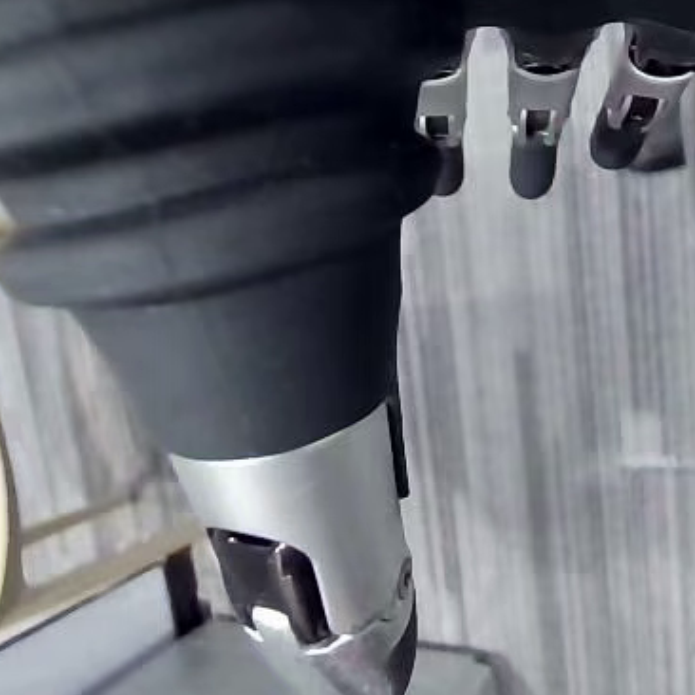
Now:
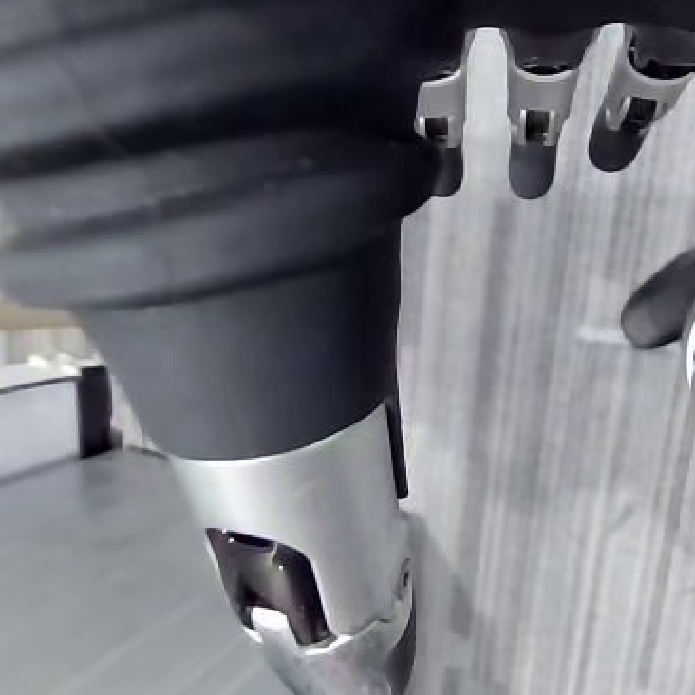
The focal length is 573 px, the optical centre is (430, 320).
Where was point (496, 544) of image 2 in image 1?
[586, 670]
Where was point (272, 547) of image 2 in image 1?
on the gripper
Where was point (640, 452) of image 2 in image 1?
out of view
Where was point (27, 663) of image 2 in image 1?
out of view
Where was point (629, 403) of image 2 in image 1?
[683, 525]
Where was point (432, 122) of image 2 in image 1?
on the gripper
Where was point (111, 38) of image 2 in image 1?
on the gripper
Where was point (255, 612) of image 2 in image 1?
on the gripper
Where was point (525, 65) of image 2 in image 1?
on the gripper
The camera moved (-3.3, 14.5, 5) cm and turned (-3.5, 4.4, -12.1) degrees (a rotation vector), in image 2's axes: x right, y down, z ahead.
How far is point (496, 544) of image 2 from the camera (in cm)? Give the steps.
In image 1: (586, 670)
Lens distortion: small
Corrected for the turn = (586, 670) rotated by (3.5, -4.4, 12.1) degrees = (466, 639)
Shift in y = 639 - 544 = 95 px
Pixels from centre = 639 - 320 = 319 px
Depth = (focal length * move down - pixels from centre * move ahead) / shift = (573 * 14.5 - 319 * 5) / 95 = (8308.5 - 1595) / 95 = 6713.5 / 95 = 70.7 cm
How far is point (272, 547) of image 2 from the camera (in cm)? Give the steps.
In image 1: it moves with the camera, so can't triangulate
Estimated depth ~ 6.3 cm
